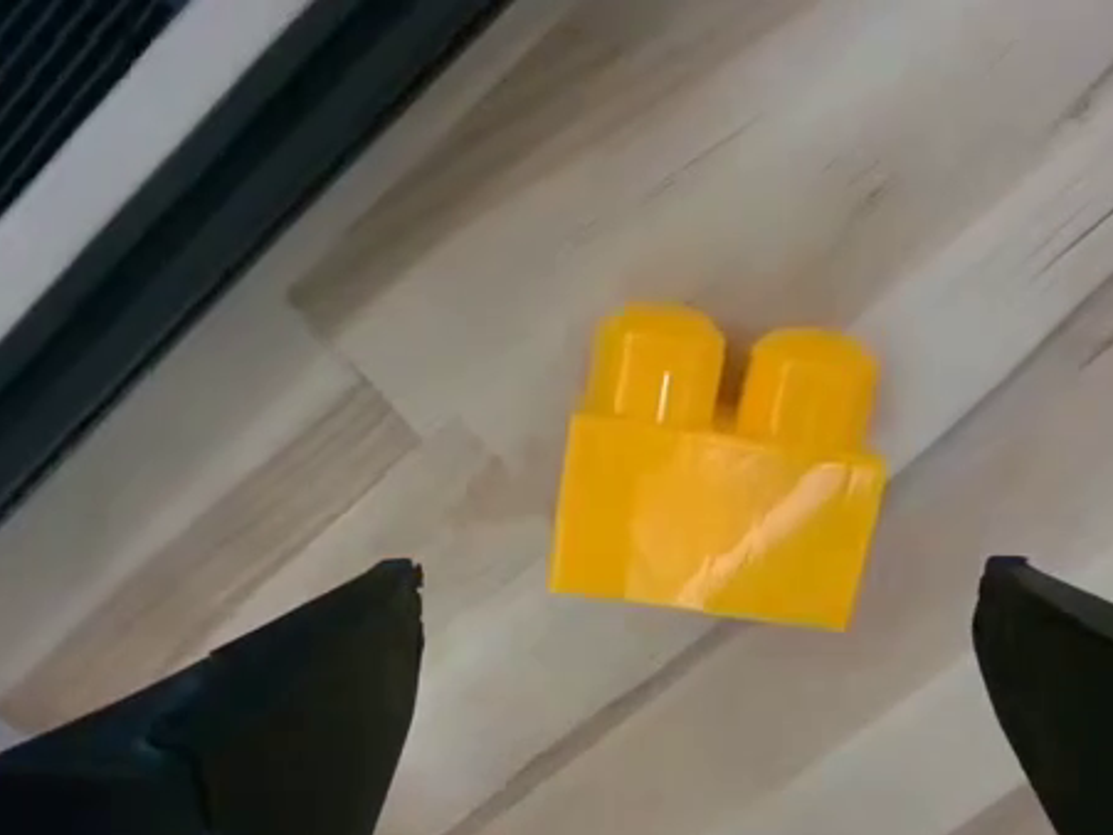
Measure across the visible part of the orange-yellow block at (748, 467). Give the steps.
Physical size ~ 6.3 cm
Opposite edges: (569, 442), (882, 487)
Size in pixels = sqrt((882 - 569)**2 + (487 - 442)**2) = 316 px
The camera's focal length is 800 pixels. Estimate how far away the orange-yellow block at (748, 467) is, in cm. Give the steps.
Distance from the camera = focal length * physical size / size in pixels = 800 * 6.3 / 316 = 15.9 cm
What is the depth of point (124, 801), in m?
0.051
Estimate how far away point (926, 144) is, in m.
0.170
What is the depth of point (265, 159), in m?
0.157
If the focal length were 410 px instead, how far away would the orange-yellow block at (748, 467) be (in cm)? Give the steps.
Distance from the camera = focal length * physical size / size in pixels = 410 * 6.3 / 316 = 8.2 cm
